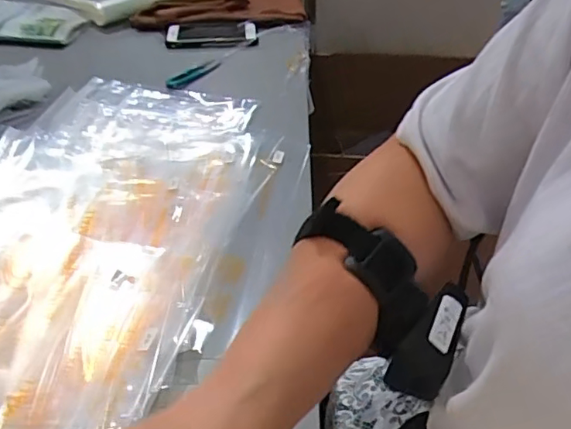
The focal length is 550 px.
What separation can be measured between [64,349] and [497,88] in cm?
34.1

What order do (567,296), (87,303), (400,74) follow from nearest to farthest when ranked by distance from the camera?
(567,296), (87,303), (400,74)

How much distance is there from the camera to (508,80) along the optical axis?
275 mm

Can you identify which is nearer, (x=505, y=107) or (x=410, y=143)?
(x=505, y=107)

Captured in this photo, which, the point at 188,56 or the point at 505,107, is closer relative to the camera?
the point at 505,107

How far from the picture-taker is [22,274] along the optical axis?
1.483 feet

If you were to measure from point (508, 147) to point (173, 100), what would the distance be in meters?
0.473

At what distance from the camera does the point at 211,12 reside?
86.8 centimetres

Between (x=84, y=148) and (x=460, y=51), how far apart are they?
3.484 feet

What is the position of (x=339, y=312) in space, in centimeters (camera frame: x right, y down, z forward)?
(2.7, 4.9, 27.7)

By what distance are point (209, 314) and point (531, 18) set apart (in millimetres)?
301

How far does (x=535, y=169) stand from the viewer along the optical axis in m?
0.267

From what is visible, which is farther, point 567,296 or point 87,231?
point 87,231

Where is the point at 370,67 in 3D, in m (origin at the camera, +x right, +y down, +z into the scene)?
(0.168, -0.291, 1.092)

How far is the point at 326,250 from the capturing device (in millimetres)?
300

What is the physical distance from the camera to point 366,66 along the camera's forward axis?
1.087 meters

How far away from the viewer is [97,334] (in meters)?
0.415

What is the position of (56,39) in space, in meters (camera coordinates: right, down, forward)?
(-0.328, -0.251, 0.789)

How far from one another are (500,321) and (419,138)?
0.141 meters

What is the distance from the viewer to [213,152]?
600mm

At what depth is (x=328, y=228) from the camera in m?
0.308

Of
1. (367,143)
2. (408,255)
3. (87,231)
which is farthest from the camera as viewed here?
(367,143)

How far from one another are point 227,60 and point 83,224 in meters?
0.373
